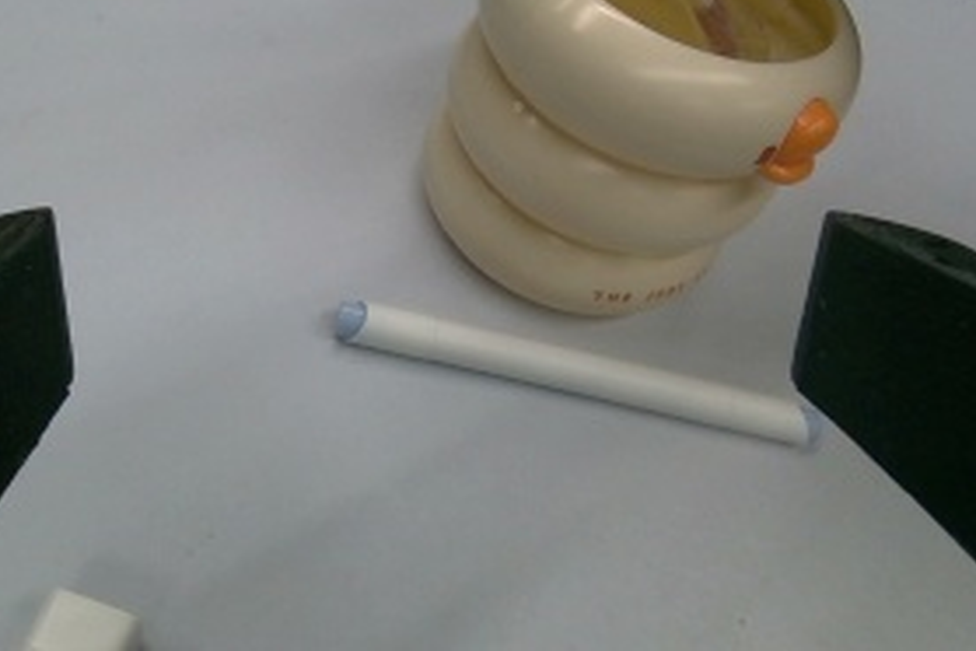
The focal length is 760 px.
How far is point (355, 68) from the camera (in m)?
0.30
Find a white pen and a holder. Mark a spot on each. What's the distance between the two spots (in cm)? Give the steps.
White pen: pixel (568, 372), depth ≈ 21.7 cm
Holder: pixel (620, 141), depth ≈ 18.0 cm
Difference across the image ≈ 6.2 cm
Depth difference = 21.7 − 18.0 = 3.7 cm
Straight-line distance = √(difference across the image² + depth difference²) = √(6.2² + 3.7²) = 7.2 cm
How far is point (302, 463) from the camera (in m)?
0.20
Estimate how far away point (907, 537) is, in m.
0.22
